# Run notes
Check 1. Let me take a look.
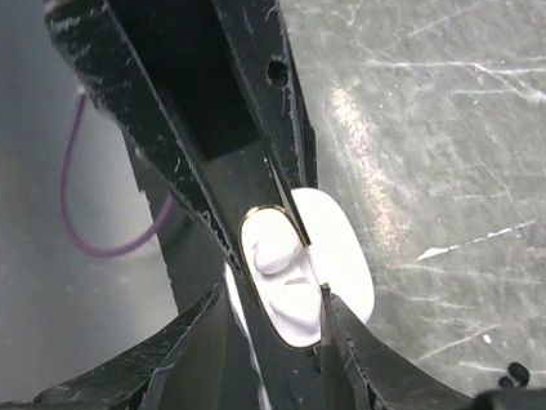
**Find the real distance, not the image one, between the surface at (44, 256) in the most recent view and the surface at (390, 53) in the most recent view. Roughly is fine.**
0.38 m

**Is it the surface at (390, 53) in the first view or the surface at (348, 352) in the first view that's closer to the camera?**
the surface at (348, 352) in the first view

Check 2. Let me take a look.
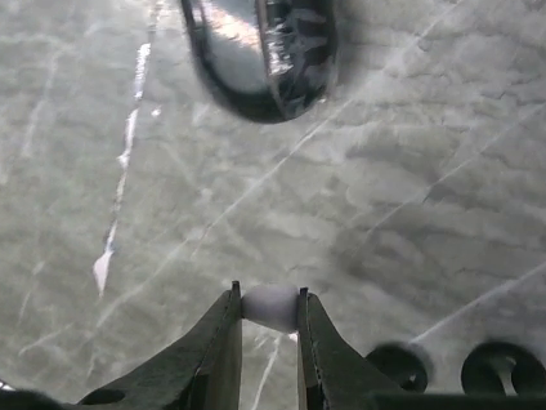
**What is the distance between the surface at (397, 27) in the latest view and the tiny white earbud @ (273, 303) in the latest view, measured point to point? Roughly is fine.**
0.08 m

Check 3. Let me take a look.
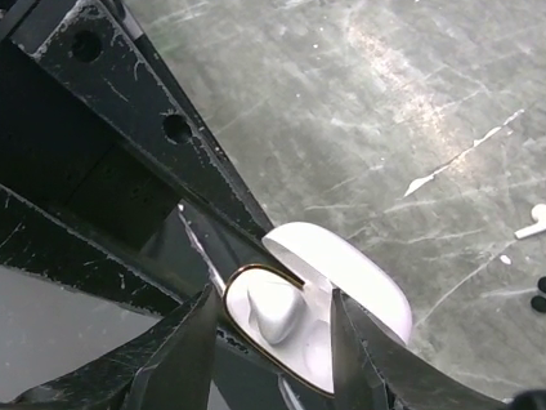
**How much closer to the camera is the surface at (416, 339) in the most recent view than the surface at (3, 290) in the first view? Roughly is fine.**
0.09 m

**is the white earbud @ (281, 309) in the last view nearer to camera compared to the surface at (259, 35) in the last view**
yes

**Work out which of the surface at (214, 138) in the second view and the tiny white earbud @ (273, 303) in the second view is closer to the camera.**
the tiny white earbud @ (273, 303) in the second view

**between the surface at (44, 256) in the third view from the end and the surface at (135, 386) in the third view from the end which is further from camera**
the surface at (44, 256) in the third view from the end

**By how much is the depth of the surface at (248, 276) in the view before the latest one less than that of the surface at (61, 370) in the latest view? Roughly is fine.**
0.29 m

